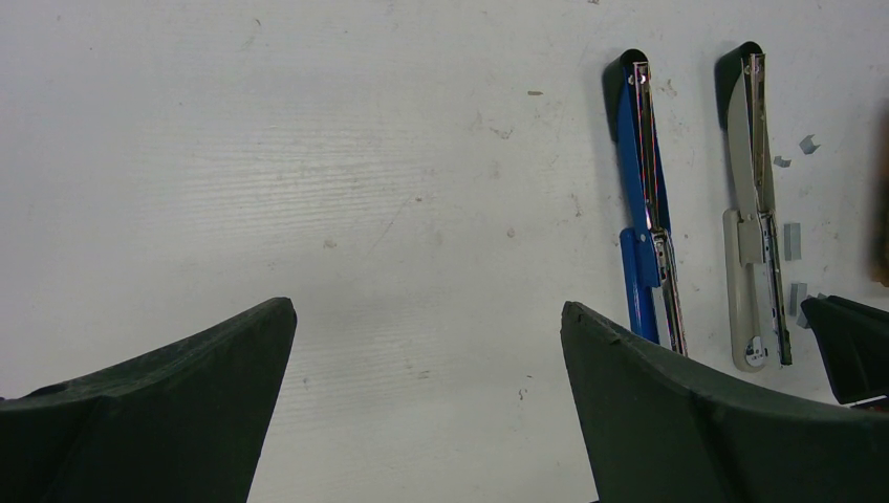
What depth does the camera see the blue stapler @ (646,243) at?
A) 0.731 m
B) 0.513 m
C) 0.360 m
D) 0.253 m
Answer:
C)
Test item: indicate whether the blue stapler @ (646,243) is located left or right of the gripper.
A) right
B) left
Answer:
A)
